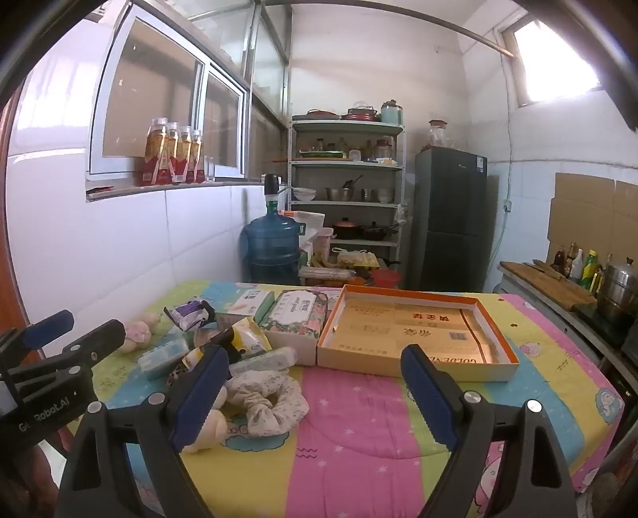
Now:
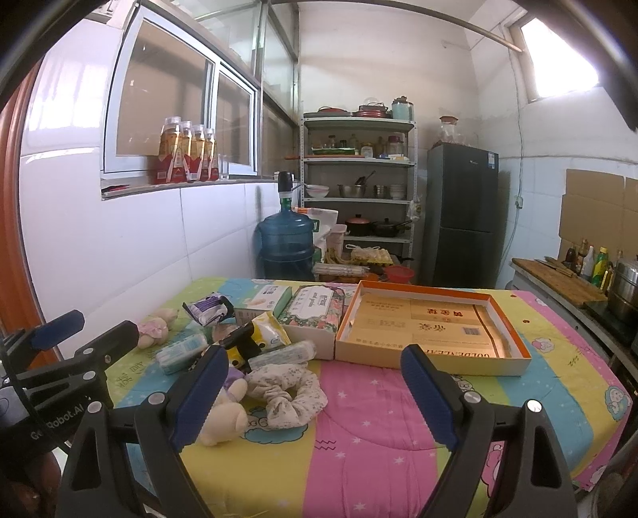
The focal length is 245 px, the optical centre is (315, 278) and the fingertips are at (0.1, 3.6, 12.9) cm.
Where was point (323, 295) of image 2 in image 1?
[305, 299]
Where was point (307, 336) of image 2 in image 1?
[288, 342]
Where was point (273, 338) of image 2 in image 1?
[253, 344]
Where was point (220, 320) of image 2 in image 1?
[201, 325]
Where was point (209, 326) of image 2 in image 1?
[190, 331]
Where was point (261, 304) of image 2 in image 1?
[242, 309]
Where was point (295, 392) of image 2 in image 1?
[275, 399]
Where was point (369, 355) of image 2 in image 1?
[352, 361]
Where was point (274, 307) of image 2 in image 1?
[255, 312]
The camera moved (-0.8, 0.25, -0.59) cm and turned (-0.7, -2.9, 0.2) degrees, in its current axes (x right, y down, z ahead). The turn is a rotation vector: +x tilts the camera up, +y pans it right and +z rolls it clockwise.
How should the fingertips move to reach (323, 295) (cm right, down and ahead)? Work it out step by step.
In image 1: (305, 299)
Lens distortion: small
Without the rotation = (305, 299) rotated by (0.7, 2.9, -0.2) degrees = (317, 296)
Shift in x = 317 − 323 = -6 px, too small to triangulate
Estimated depth ≈ 39.7 cm
Right of the camera = (x − centre x) × depth / focal length = (323 − 315) × 39.7 / 245 = 1.3 cm
Down from the camera = (y − centre y) × depth / focal length = (295 − 278) × 39.7 / 245 = 2.8 cm
From the fingertips = (right, down, depth) − fingertips = (1.3, 2.8, 39.7) − (0.1, 3.6, 12.9) = (1.2, -0.8, 26.8) cm
If I closed now, would that point be between the fingertips? no
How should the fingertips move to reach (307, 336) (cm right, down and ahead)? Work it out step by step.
In image 1: (288, 342)
Lens distortion: small
Without the rotation = (288, 342) rotated by (0.7, 2.9, -0.2) degrees = (301, 339)
Shift in x = 301 − 307 = -6 px, too small to triangulate
Estimated depth ≈ 32.1 cm
Right of the camera ≈ -1.2 cm
Down from the camera ≈ 7.8 cm
From the fingertips = (right, down, depth) − fingertips = (-1.2, 7.8, 32.1) − (0.1, 3.6, 12.9) = (-1.3, 4.2, 19.2) cm
If I closed now, would that point be between the fingertips? no
